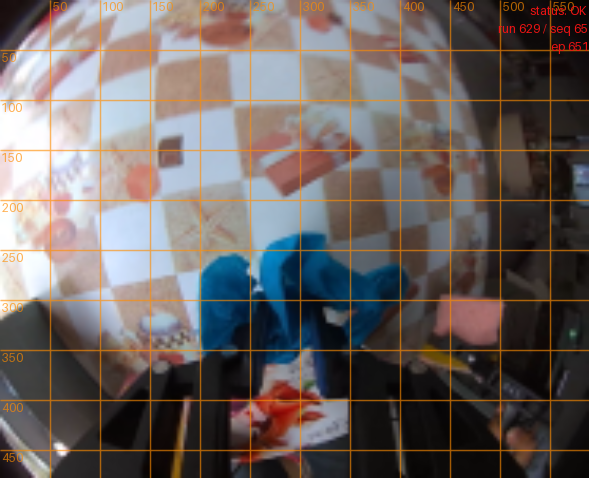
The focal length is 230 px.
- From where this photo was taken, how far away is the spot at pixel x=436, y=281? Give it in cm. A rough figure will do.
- 26cm
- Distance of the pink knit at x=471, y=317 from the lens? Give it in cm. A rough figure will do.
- 18cm
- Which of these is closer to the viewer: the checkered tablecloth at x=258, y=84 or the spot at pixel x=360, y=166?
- The checkered tablecloth at x=258, y=84
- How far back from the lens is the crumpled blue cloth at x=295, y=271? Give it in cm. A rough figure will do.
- 10cm
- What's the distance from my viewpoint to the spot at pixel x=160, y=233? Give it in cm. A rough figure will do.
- 16cm
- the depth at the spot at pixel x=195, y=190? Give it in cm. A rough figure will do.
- 17cm
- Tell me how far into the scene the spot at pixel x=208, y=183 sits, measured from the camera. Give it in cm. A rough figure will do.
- 17cm
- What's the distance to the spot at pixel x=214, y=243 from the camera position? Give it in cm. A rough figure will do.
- 18cm
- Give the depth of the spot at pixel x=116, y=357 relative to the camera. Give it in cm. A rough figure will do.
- 16cm
